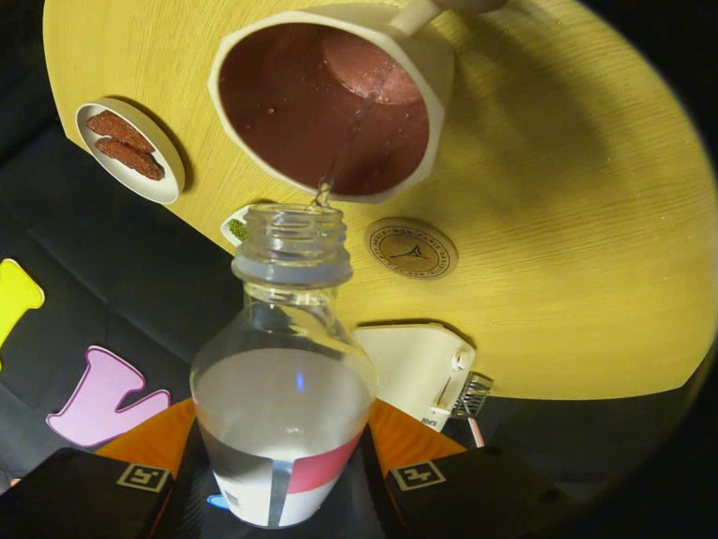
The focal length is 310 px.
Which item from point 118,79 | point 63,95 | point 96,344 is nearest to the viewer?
point 118,79

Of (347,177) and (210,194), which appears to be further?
(210,194)

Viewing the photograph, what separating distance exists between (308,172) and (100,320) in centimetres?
61.2

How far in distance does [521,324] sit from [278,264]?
359mm

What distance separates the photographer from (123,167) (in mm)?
342

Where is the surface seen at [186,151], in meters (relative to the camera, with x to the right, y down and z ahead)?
(-0.194, -0.163, 0.295)

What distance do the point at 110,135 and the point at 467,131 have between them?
41.7 cm

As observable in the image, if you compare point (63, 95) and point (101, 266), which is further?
point (101, 266)

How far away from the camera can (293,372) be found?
0.258ft

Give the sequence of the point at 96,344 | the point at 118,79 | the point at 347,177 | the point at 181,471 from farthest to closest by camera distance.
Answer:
the point at 96,344
the point at 118,79
the point at 347,177
the point at 181,471

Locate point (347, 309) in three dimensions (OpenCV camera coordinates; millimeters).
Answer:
(-18, 80, 539)

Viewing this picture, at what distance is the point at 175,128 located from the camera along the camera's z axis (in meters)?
0.26

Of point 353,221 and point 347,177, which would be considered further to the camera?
point 353,221

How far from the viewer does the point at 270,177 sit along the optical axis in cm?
29.2

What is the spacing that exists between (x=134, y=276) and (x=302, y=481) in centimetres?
61.1

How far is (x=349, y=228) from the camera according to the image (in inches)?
12.76

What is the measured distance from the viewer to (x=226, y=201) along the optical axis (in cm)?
37.1

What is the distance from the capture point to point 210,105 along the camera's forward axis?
21.6cm

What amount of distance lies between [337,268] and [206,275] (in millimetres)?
583

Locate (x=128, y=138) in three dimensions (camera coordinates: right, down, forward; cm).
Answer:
(-27.0, -19.1, 26.5)

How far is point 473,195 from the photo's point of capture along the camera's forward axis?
219mm

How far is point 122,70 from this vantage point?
0.582 feet

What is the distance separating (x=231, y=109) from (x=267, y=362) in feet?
0.35
